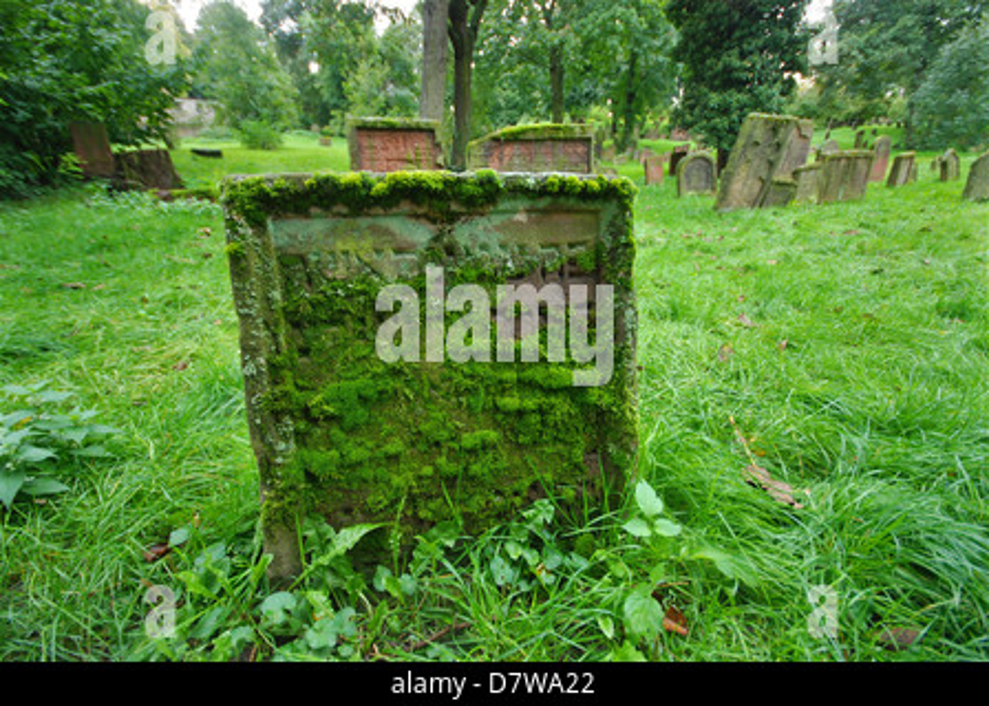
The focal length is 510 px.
The estimated width of the stone grave marker at (x=433, y=347) is sixty centimetres.
